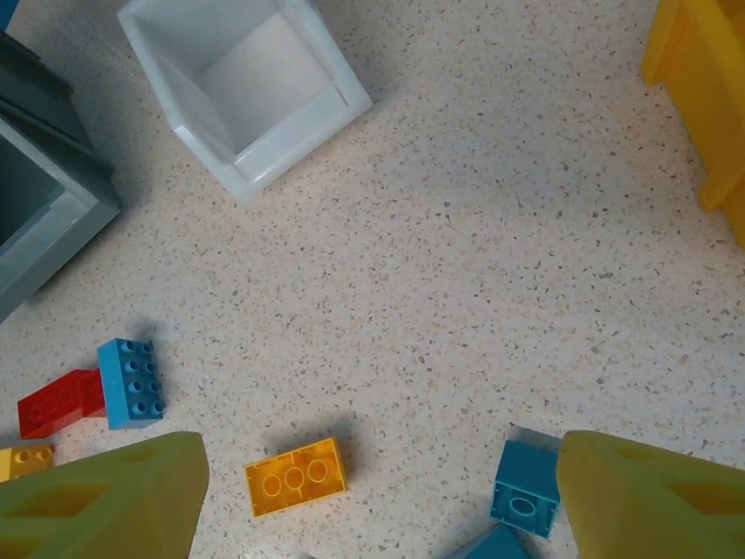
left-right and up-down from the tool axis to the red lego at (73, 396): Left 232 millimetres, down 157 millimetres
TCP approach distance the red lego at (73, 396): 202 millimetres
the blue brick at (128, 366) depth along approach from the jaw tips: 200 millimetres
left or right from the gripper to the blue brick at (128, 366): Left
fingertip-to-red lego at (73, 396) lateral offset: Left 232 millimetres
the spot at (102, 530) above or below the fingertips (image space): Below
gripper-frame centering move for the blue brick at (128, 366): Left 181 millimetres, down 127 millimetres
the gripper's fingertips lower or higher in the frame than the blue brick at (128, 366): Lower
